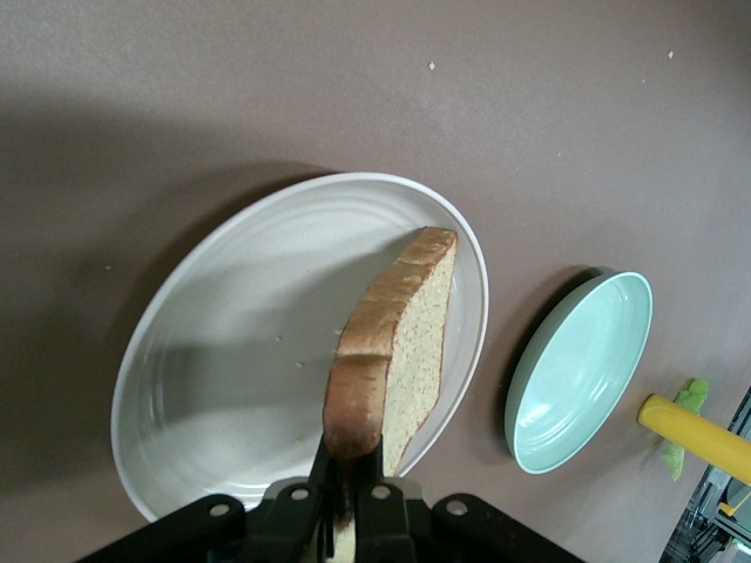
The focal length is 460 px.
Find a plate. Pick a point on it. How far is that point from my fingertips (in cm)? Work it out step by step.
Where the fingertips would meet: at (350, 458), depth ≈ 16.4 cm
Plate: at (580, 360), depth ≈ 43.3 cm
Ahead = object depth - fingertip depth = 43.3 - 16.4 = 26.9 cm
Right of the fingertips ≈ 20.3 cm
Down from the fingertips ≈ 0.9 cm
Straight-line distance = √(ahead² + right² + down²) = √(26.9² + 20.3² + 0.9²) = 33.7 cm
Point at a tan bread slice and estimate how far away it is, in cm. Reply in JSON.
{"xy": [384, 378], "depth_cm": 14.5}
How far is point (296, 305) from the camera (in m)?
0.220
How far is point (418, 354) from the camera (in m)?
0.213
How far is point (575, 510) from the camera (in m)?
0.618
